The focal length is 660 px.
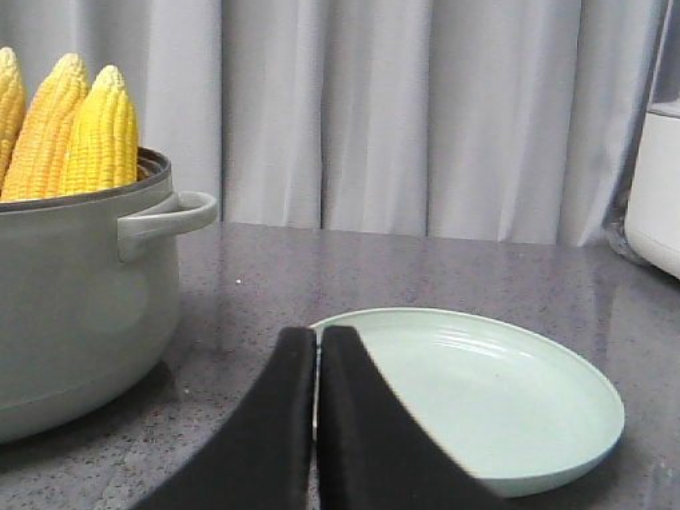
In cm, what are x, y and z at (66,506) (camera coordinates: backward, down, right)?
(-31.7, 11.7, -12.8)

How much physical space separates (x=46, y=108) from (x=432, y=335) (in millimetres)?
314

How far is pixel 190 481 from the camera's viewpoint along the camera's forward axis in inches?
2.82

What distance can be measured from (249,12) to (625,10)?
0.42 m

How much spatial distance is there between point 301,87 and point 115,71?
31.8 cm

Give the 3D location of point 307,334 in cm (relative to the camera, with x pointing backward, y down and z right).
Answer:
(-11.6, 1.4, -0.6)

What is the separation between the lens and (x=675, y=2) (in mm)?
691

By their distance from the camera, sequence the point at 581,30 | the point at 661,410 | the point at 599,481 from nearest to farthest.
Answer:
the point at 599,481, the point at 661,410, the point at 581,30

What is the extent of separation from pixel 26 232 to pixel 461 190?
57.7cm

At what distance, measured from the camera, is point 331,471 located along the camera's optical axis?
88 mm

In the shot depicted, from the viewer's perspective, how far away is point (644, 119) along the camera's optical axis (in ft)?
2.41

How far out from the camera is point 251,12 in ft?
2.47

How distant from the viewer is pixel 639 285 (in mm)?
677

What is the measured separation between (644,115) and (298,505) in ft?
2.53

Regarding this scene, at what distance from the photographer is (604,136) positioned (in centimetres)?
76.7

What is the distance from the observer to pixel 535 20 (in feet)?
2.38

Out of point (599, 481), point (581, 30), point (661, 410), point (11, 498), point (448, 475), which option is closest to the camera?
point (448, 475)

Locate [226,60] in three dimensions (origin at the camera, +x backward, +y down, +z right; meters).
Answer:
(-0.763, -0.227, -0.133)

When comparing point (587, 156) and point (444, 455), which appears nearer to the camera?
point (444, 455)

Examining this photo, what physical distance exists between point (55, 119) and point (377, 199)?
430mm

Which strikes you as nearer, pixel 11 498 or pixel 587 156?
pixel 11 498

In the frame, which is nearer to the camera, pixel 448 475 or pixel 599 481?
pixel 448 475

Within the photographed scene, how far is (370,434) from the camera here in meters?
0.08
